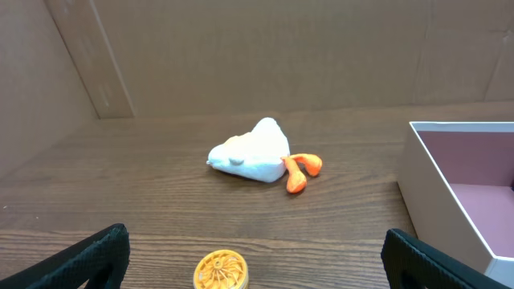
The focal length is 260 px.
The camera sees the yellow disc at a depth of 24.3 cm.
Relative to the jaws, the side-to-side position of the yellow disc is 3.4 cm left.
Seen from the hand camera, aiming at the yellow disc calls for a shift down.
